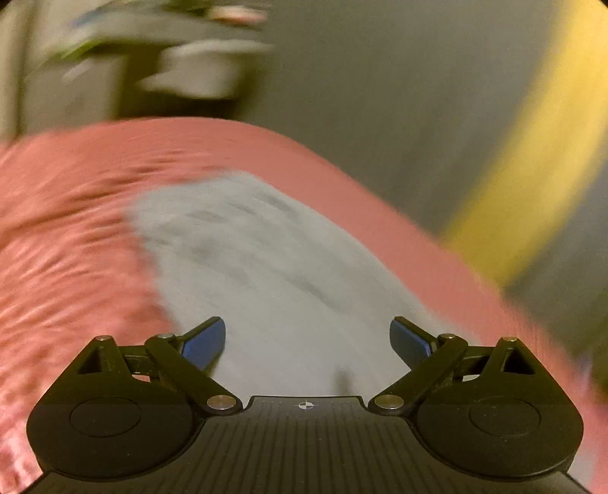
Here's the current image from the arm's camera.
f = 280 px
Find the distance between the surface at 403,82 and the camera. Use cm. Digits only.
101.8

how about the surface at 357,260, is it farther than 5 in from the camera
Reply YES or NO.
YES

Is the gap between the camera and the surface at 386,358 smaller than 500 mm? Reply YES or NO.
YES

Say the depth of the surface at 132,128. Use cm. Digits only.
34.4

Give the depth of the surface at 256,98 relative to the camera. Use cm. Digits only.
145.9

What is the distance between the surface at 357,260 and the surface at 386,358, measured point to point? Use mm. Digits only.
106

